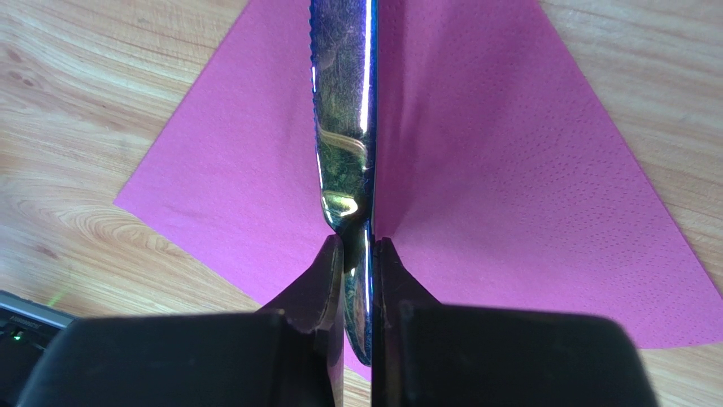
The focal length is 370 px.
(1) Depth estimate for the napkin at 509,170, please. (in cm)
Solution: 11.8 cm
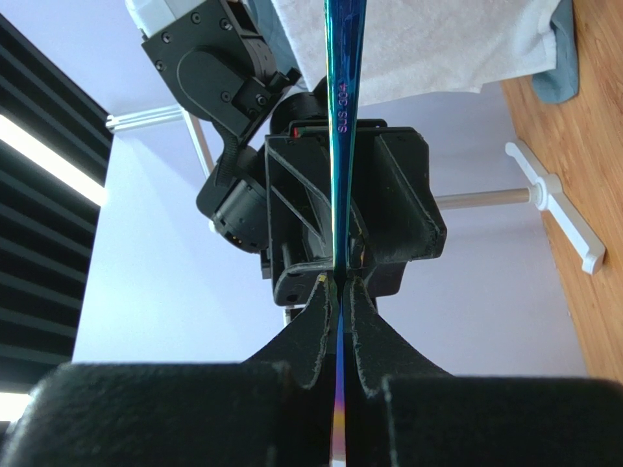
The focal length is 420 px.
(2) Depth estimate for the spoon at 342,146, please. (in cm)
Solution: 10.9 cm
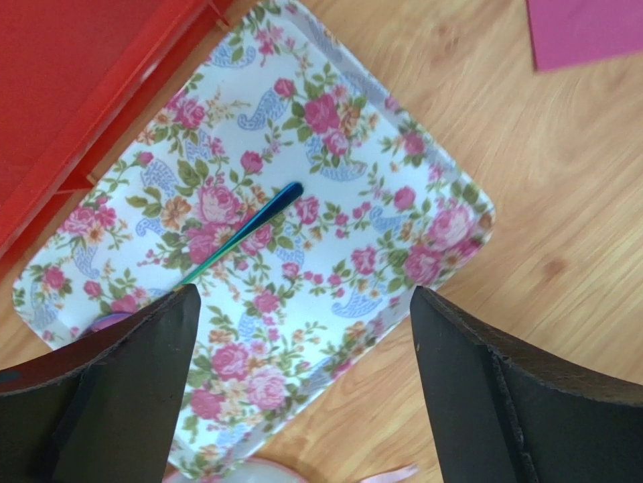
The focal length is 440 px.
(3) Depth estimate for the flowered tray at 376,251, please. (in cm)
Solution: 30.6 cm
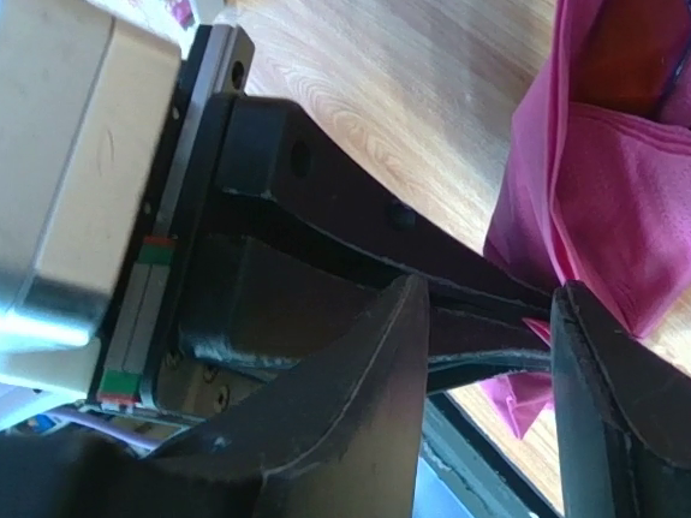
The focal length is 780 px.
(4) Depth estimate for pixel 609,252, please. (in cm)
Solution: 16.4 cm
